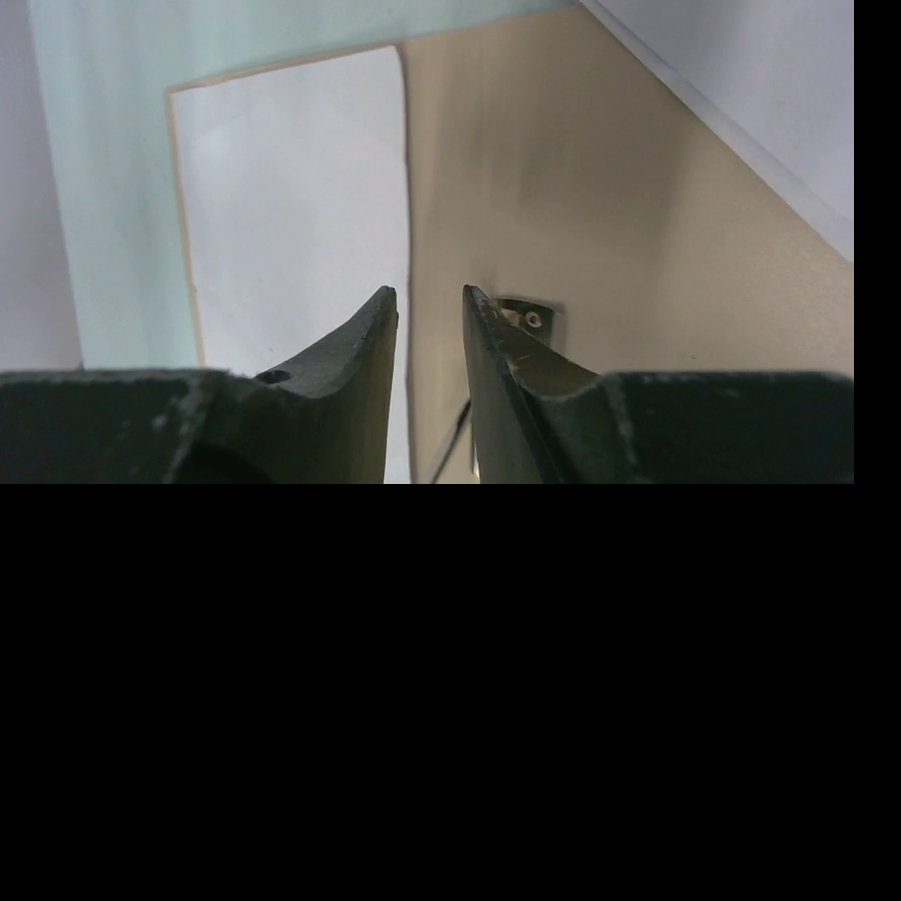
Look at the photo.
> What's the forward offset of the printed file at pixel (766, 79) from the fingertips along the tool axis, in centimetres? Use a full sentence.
Depth-wise, along the approach, the printed file at pixel (766, 79) lies in front of the fingers by 2.5 cm.
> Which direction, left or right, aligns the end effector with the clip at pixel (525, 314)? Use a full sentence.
The lateral correction needed for the clip at pixel (525, 314) is to the right.
